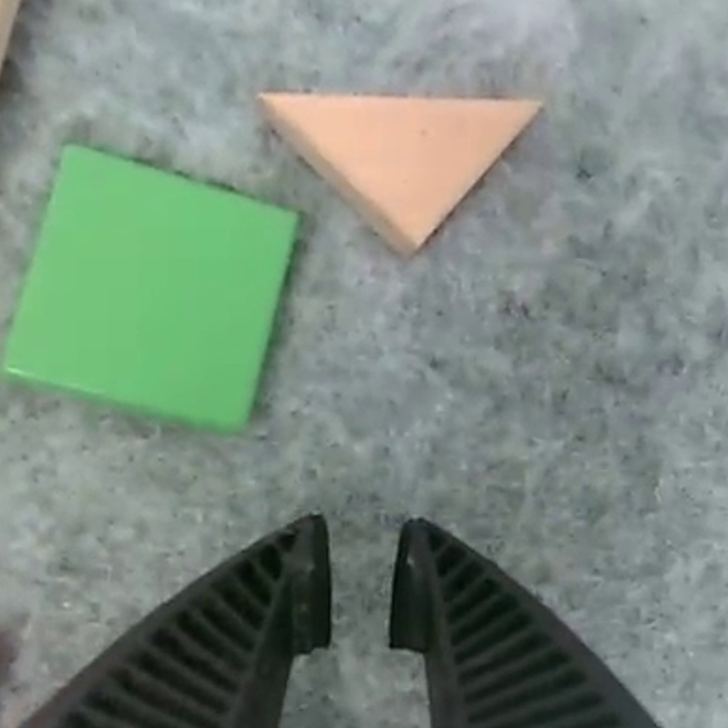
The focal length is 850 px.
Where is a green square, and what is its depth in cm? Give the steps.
Location: (157, 276)
Edges: (35, 260), (272, 321)
Apparent size = √((272 - 35)² + (321 - 260)²) = 245 px
Physical size ≈ 3.3 cm
Depth = focal length × physical size / apparent size = 850 × 3.3 / 245 = 11.4 cm
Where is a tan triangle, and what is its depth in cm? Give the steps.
Location: (404, 159)
Edges: (395, 247), (399, 96)
Apparent size = √((399 - 395)² + (247 - 96)²) = 151 px
Physical size ≈ 2.3 cm
Depth = focal length × physical size / apparent size = 850 × 2.3 / 151 = 12.9 cm
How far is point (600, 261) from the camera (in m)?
0.148
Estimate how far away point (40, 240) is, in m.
0.117
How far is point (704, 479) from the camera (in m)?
0.151
